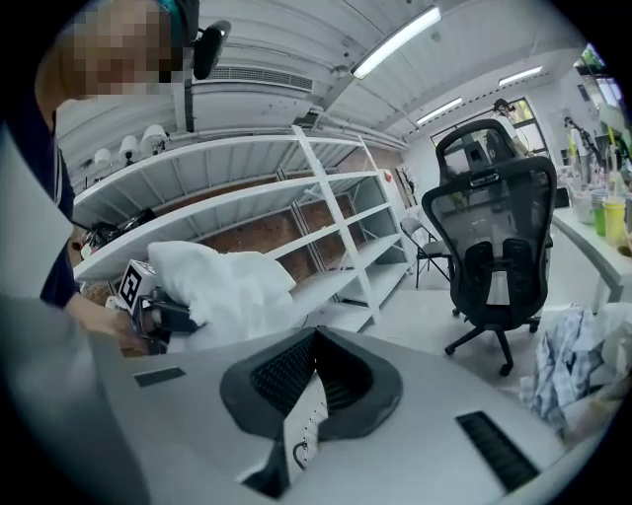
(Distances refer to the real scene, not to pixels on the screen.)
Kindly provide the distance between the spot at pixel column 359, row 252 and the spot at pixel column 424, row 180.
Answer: about 425 centimeters
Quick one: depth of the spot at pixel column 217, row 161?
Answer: about 90 centimeters
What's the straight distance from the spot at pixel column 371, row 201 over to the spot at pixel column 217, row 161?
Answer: about 184 centimeters
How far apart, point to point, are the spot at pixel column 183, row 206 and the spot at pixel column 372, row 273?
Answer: about 230 centimeters
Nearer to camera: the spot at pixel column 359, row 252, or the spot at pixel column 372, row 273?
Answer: the spot at pixel column 359, row 252
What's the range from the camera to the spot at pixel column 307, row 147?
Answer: about 111 centimeters
